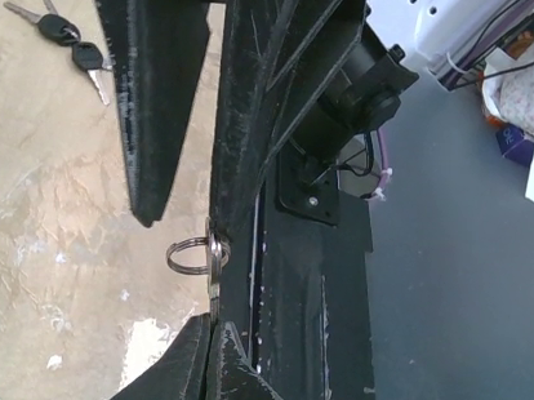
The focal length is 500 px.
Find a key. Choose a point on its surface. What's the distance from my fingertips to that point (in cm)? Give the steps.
Where the fingertips would meet: at (211, 329), depth ≈ 14.8 cm
Key: at (52, 23), depth ≈ 46.1 cm
Forward = object depth − fingertip depth = 46.1 − 14.8 = 31.3 cm
Right of the fingertips ≈ -16.4 cm
Down from the fingertips ≈ -23.0 cm
Total distance = √(forward² + right² + down²) = √(31.3² + (-16.4)² + (-23.0)²) = 42.2 cm
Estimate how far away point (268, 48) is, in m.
0.107
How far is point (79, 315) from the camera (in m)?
0.353
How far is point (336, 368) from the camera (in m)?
0.422
